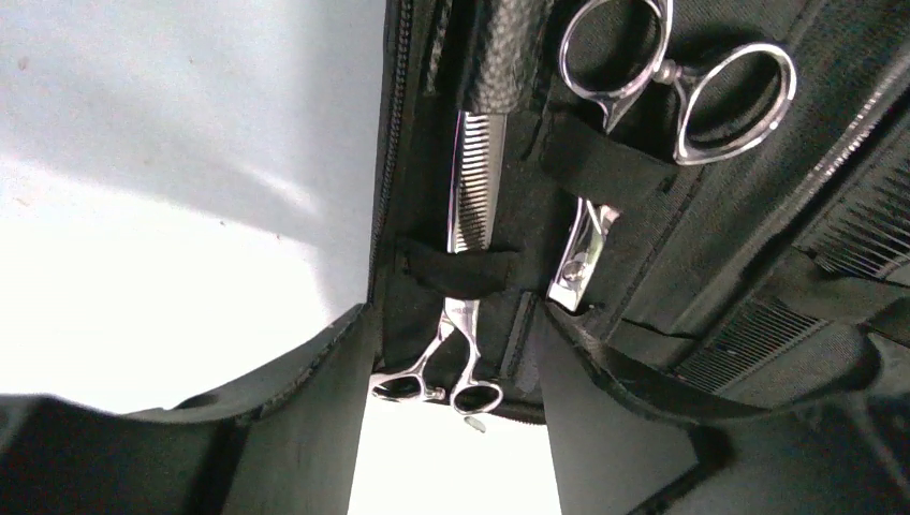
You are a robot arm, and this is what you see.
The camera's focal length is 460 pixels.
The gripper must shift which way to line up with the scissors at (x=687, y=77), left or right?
Right.
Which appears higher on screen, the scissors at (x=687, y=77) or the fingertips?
The scissors at (x=687, y=77).
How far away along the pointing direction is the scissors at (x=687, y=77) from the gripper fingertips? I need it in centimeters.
About 1.5 centimeters.
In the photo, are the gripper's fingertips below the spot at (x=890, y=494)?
No.
